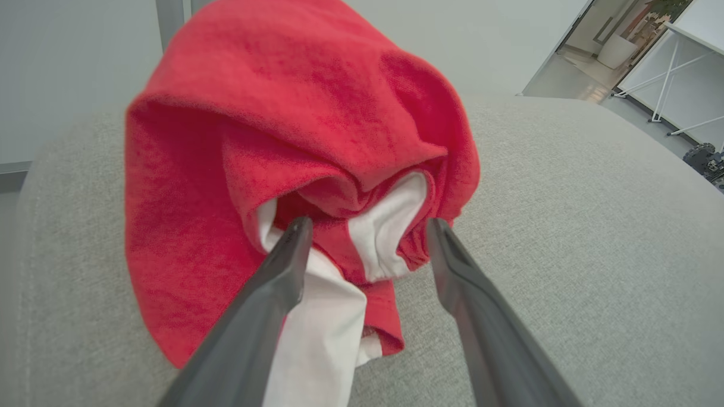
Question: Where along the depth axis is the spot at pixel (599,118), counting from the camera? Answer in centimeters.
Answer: 49.7 cm

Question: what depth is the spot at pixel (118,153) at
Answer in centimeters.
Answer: 18.6 cm

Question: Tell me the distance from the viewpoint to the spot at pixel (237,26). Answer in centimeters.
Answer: 9.4 cm

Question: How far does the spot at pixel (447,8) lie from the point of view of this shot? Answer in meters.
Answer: 0.595 m

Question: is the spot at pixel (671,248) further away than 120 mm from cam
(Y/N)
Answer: Y

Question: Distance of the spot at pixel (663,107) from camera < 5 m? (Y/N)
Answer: Y

